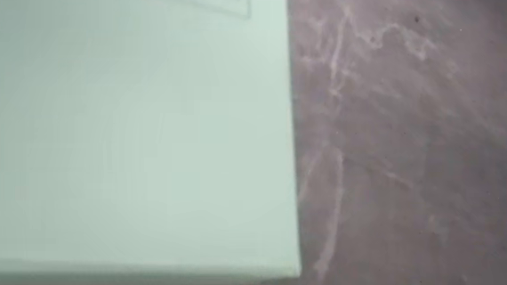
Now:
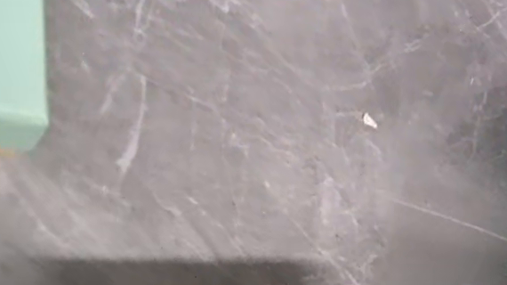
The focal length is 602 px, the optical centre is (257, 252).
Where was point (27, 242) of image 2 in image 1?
out of view
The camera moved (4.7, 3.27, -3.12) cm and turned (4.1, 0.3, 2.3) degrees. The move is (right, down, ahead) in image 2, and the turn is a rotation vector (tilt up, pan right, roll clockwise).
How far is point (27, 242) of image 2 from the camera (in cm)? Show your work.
Match in image 1: out of view, so can't triangulate
Estimated depth ≈ 13.9 cm
